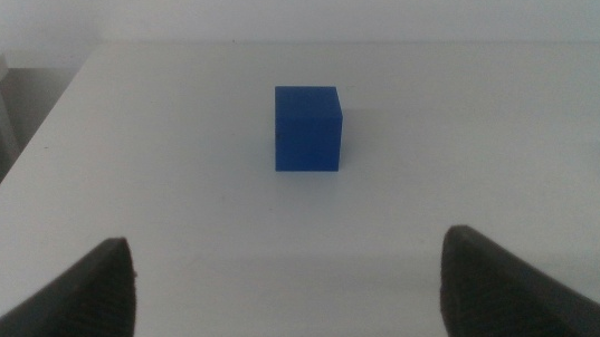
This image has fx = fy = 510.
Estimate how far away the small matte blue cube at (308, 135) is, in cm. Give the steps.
Actual size ≈ 6.6 cm
Opposite edges: (308, 87), (308, 170)
Size in the image = 170 - 87 = 83 px
Depth = focal length * actual size / size in the image = 510 * 6.6 / 83 = 40.6 cm
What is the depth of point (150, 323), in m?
0.282
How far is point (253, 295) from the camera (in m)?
0.298
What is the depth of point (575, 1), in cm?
60.5
